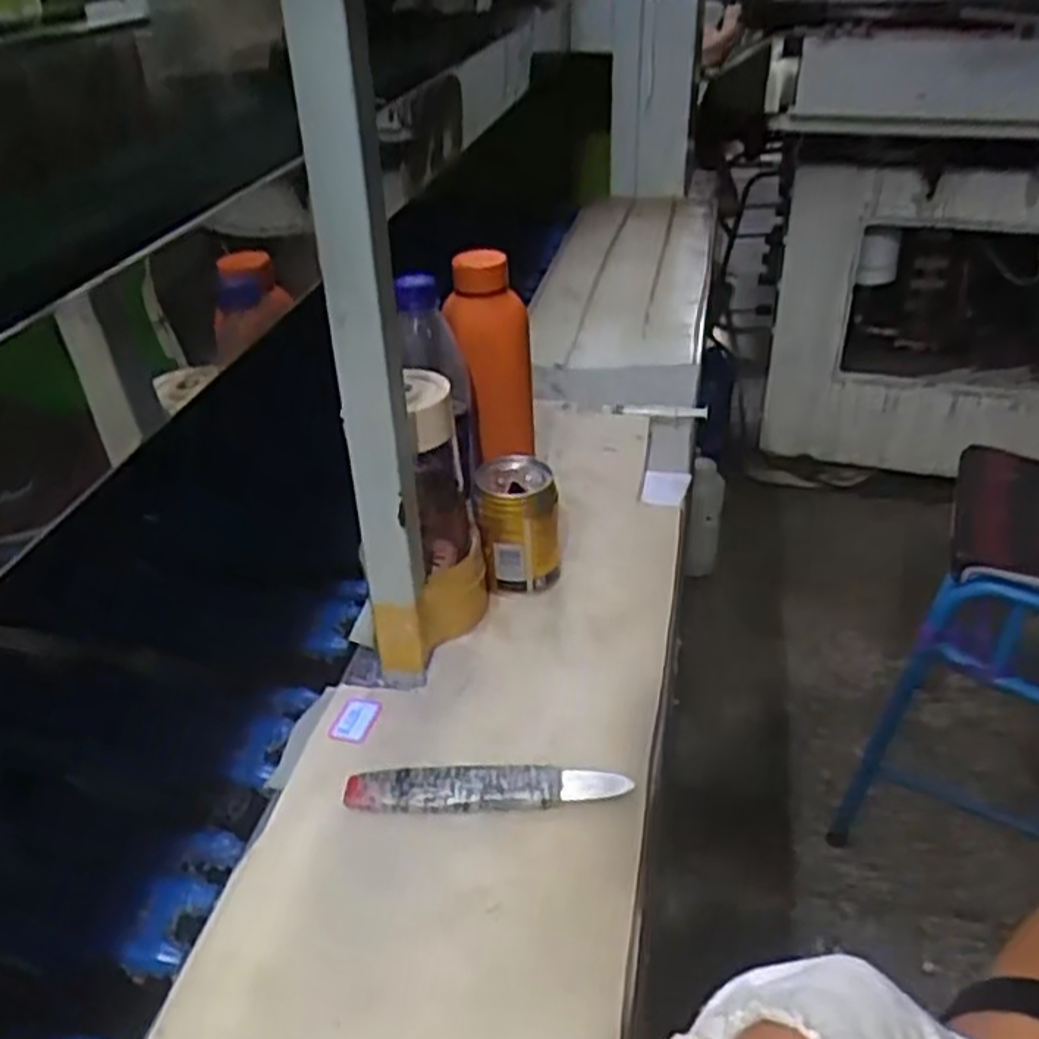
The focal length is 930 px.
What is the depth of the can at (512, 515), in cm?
71.1
